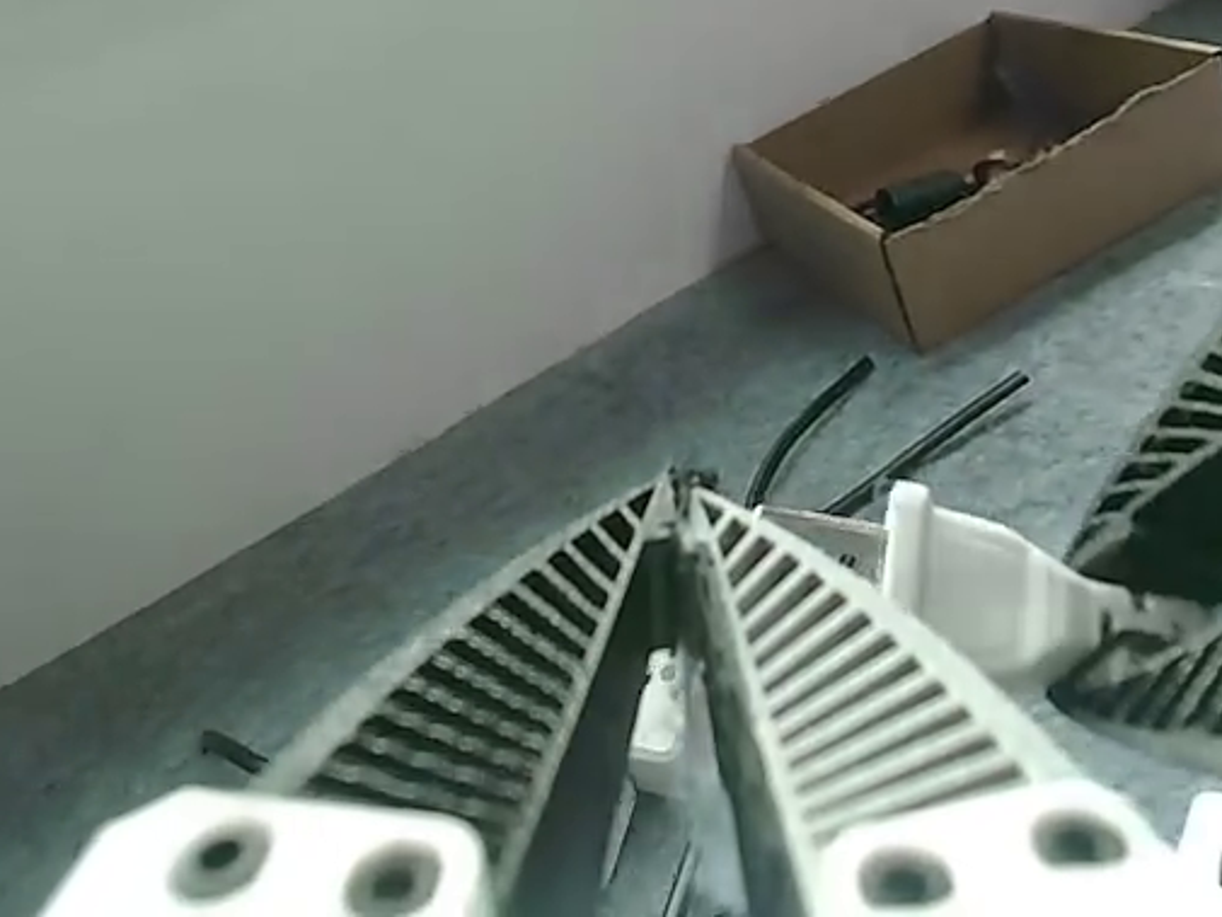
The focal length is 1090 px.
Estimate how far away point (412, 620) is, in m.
0.379
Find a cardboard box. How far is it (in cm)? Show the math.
Location: (1119, 117)
Endpoints: (801, 265), (1216, 51)
Apparent size = √((1216 - 801)² + (265 - 51)²) = 467 px
Physical size ≈ 17.8 cm
Depth = focal length · physical size / apparent size = 1090 · 17.8 / 467 = 41.5 cm
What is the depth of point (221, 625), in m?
0.425
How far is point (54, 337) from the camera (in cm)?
41.5
